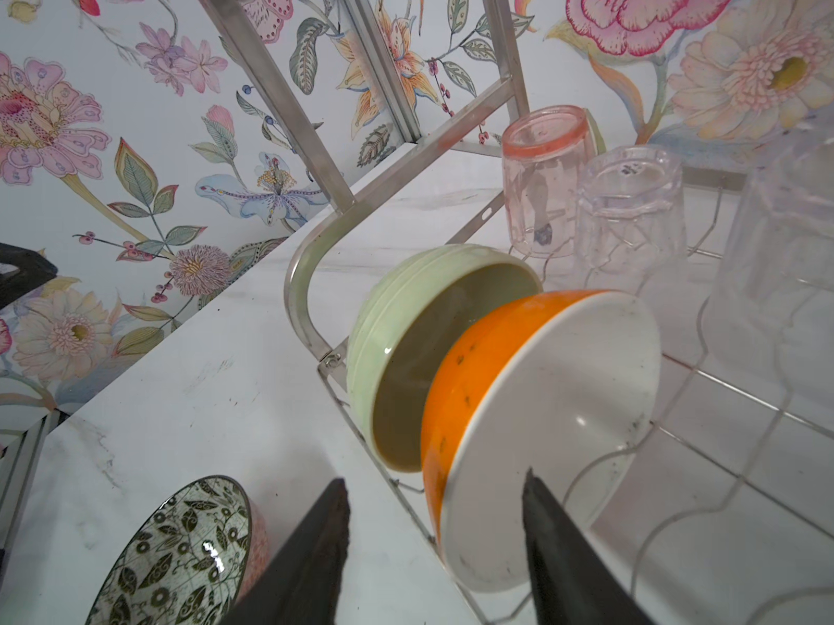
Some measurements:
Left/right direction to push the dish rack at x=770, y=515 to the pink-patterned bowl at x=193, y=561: left.
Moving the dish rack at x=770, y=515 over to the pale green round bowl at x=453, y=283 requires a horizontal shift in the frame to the left.
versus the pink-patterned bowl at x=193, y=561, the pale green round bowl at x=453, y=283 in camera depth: closer
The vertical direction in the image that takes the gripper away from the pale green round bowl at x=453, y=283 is down.
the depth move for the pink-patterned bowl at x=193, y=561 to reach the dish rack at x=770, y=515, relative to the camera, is closer
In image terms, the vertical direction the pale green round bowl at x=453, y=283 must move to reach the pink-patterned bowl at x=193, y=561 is down.
